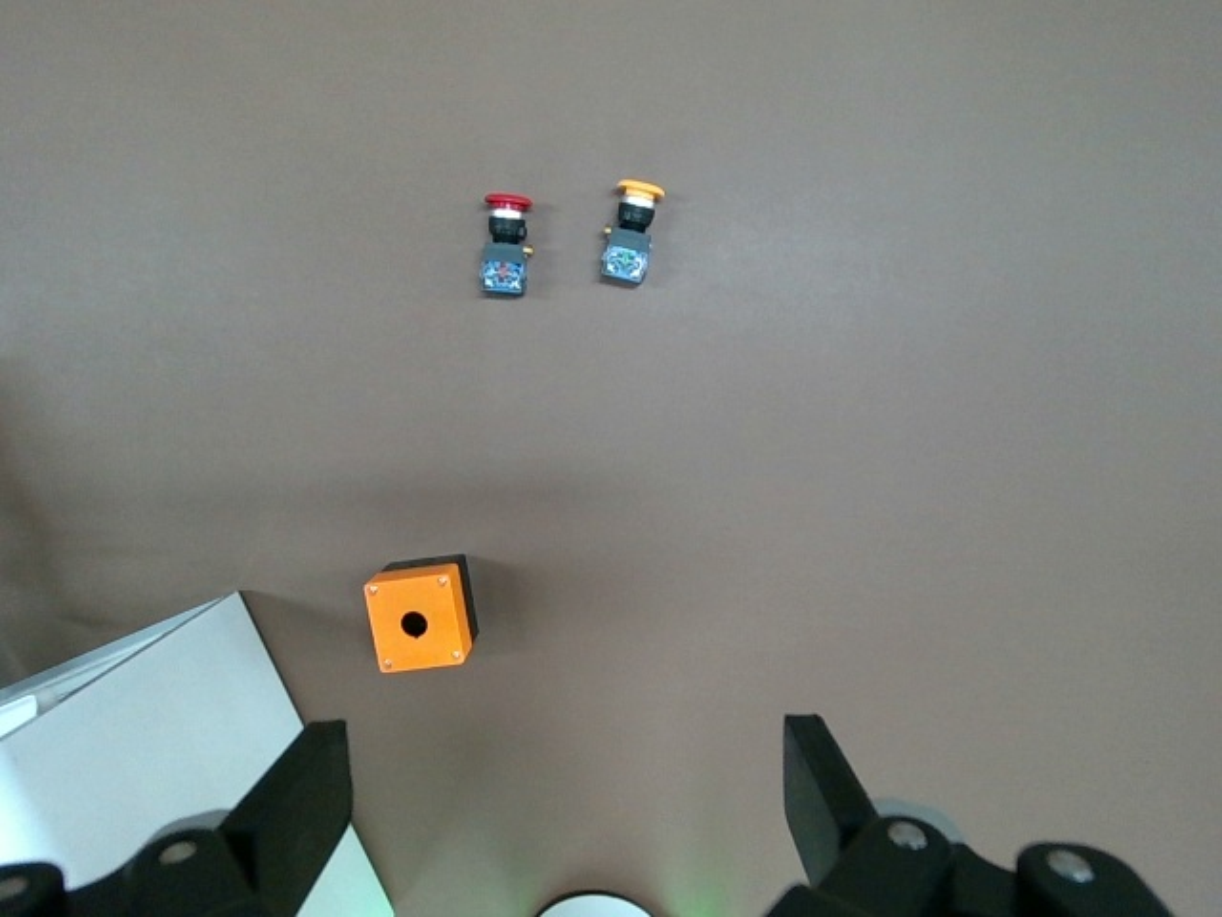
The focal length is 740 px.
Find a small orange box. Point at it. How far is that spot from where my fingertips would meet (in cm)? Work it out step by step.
Where the fingertips would meet: at (566, 730), depth ≈ 16.4 cm
Small orange box: at (422, 610), depth ≈ 60.2 cm
Forward = object depth - fingertip depth = 60.2 - 16.4 = 43.8 cm
Right of the fingertips ≈ -14.6 cm
Down from the fingertips ≈ 6.2 cm
Distance = sqrt(forward^2 + right^2 + down^2) = sqrt(43.8^2 + (-14.6)^2 + 6.2^2) = 46.6 cm
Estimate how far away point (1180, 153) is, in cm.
60.1
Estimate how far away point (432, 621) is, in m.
0.604
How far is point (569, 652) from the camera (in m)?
0.675
